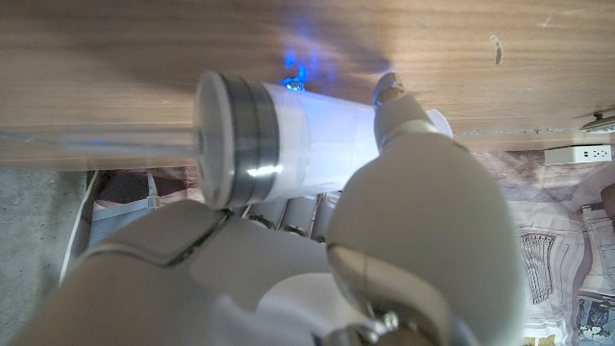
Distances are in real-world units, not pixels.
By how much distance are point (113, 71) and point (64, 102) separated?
0.073m

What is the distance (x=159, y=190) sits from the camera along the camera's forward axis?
53.9cm

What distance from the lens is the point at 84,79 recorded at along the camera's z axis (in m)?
0.124

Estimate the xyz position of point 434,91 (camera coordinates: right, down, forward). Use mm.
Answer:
(99, -66, 172)

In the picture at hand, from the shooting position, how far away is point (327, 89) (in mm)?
156

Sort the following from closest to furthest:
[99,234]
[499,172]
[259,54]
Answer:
1. [259,54]
2. [99,234]
3. [499,172]

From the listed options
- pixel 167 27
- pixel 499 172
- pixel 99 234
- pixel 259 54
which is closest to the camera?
pixel 167 27

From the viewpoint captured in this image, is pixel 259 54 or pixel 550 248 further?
pixel 550 248

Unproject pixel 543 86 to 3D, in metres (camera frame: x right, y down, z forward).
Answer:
(0.192, -0.071, 0.177)

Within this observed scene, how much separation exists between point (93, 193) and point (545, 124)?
867 mm

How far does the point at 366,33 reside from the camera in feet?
0.329

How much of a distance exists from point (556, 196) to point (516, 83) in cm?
87.0

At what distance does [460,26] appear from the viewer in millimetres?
100

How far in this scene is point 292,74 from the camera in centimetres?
13.1

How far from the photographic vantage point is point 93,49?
10.1 cm

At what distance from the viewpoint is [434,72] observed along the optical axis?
14.0cm

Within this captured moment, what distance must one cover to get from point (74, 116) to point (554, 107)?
18.38 inches

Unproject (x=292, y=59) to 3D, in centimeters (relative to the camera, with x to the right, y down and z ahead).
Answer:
(-1.0, -6.1, 11.6)

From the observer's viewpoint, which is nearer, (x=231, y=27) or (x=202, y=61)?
(x=231, y=27)

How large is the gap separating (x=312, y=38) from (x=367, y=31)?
0.025 meters

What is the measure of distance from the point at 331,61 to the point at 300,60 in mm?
17

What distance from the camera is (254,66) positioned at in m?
0.121

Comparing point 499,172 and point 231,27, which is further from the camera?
point 499,172
